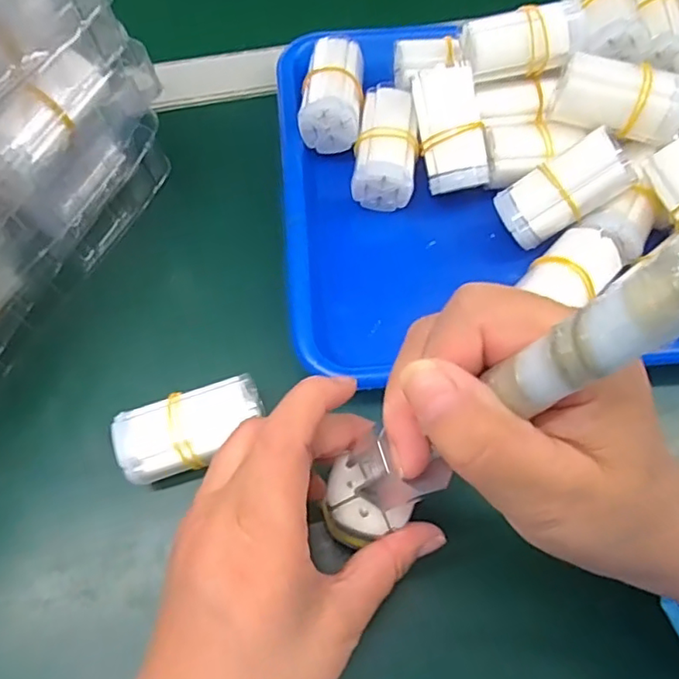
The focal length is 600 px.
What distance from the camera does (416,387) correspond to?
6.53 inches

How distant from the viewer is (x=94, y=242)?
14.04 inches

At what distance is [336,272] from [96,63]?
16.5 centimetres

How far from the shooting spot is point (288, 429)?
0.683 ft

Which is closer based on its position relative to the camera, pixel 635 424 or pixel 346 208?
pixel 635 424

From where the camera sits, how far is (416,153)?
354 mm

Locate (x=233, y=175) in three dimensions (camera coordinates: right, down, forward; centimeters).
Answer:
(-7.6, -11.8, 42.8)

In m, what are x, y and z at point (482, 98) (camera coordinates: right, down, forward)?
(0.090, -0.152, 0.377)

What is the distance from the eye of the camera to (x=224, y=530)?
0.202 m

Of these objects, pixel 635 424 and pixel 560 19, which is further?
pixel 560 19

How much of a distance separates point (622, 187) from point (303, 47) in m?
0.218

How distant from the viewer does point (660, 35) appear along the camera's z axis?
0.355 m

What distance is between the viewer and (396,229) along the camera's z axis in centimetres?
37.0

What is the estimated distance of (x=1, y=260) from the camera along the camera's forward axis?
0.320 meters

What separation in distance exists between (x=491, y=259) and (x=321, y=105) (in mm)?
136

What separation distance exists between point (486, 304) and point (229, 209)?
30.3cm

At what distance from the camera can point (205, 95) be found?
1.349ft

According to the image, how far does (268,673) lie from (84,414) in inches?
9.21

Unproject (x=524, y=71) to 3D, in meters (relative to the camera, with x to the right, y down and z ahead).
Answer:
(0.112, -0.162, 0.361)

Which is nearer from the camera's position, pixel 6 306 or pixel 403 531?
pixel 403 531

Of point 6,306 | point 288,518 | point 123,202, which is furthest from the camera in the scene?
point 123,202

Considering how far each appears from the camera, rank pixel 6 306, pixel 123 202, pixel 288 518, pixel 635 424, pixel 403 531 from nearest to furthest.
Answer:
pixel 635 424 → pixel 288 518 → pixel 403 531 → pixel 6 306 → pixel 123 202

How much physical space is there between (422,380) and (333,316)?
0.184 metres
